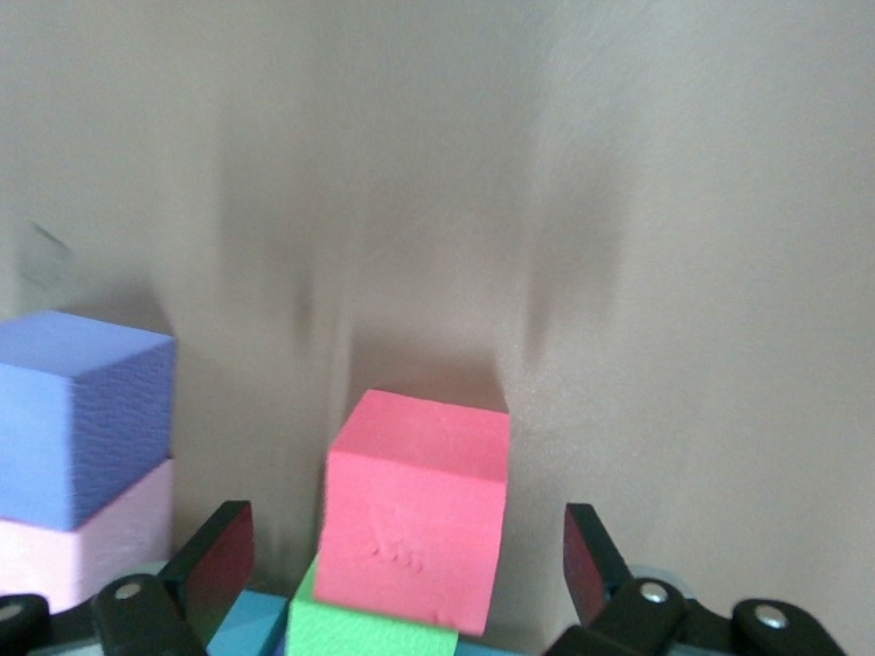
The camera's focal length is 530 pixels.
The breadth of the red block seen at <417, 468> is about 5.8 cm.
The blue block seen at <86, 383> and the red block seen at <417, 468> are 12.0 cm apart.
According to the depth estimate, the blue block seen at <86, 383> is 18.3 cm from the camera.
